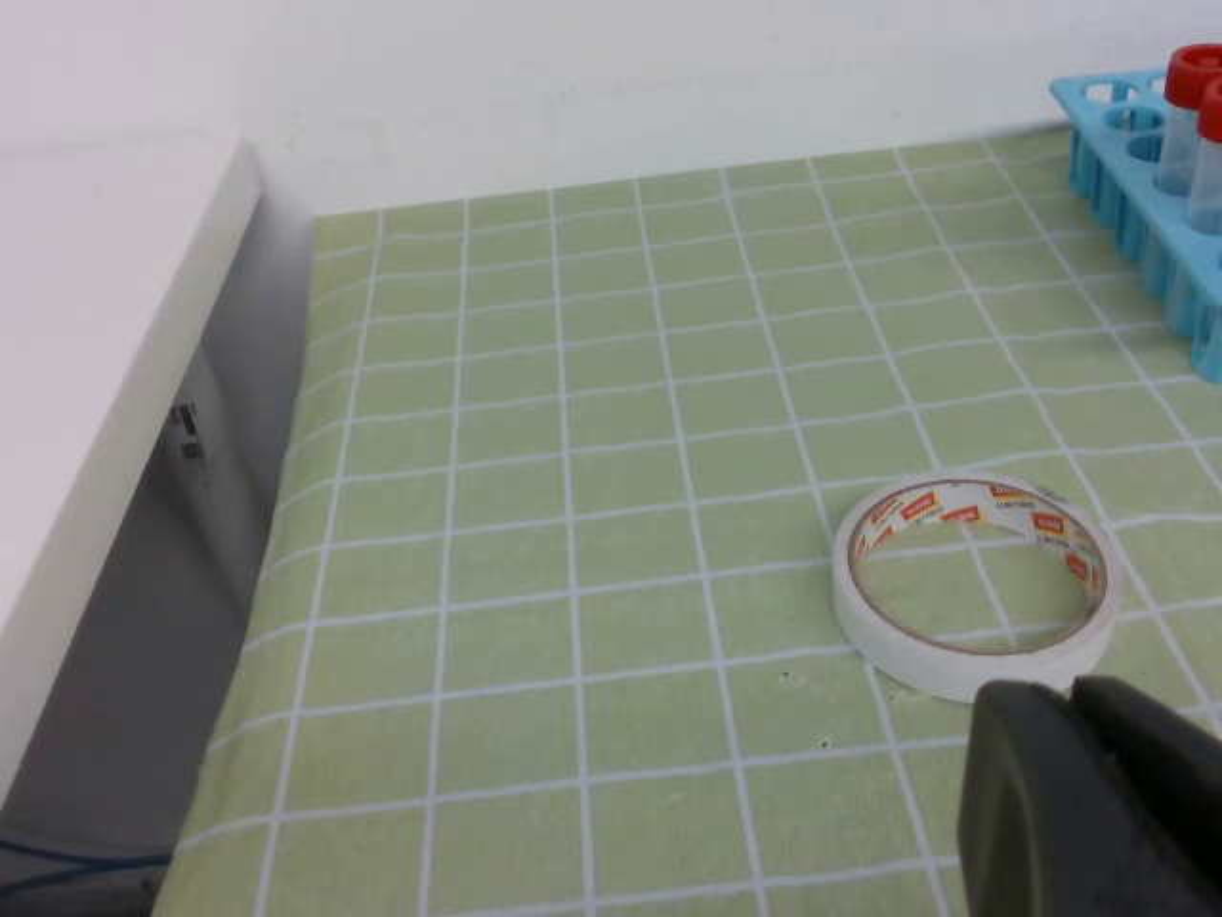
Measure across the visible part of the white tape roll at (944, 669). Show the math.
Actual size ≈ 9.4 cm
Edge pixels: (833, 587), (1119, 587)
Size in the image = 1119 - 833 = 286 px
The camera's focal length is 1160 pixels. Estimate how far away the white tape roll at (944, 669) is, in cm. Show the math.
Distance = focal length · actual size / size in the image = 1160 · 9.4 / 286 = 38.1 cm
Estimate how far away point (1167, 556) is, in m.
0.425
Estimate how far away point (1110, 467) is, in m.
0.466
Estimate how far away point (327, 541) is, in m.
0.473
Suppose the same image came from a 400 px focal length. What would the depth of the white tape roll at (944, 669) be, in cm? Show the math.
Distance = focal length · actual size / size in the image = 400 · 9.4 / 286 = 13.1 cm
